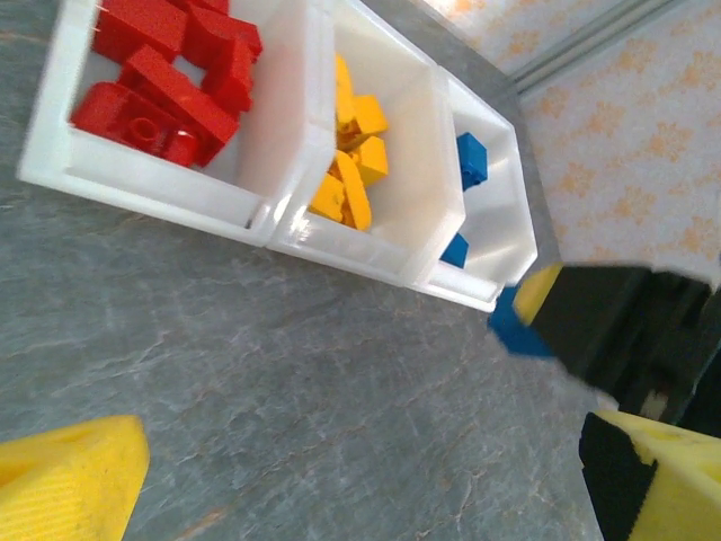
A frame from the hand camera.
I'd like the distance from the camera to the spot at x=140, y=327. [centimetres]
Maybe 22.7 centimetres.
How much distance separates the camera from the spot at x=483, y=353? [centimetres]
It's roughly 43.0 centimetres from the lens.
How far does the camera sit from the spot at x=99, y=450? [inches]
Estimated at 3.1 inches.
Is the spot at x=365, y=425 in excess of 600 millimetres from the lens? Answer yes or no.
No
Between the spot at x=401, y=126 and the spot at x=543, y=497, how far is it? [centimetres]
approx 37.6 centimetres
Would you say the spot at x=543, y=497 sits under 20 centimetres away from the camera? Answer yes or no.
No
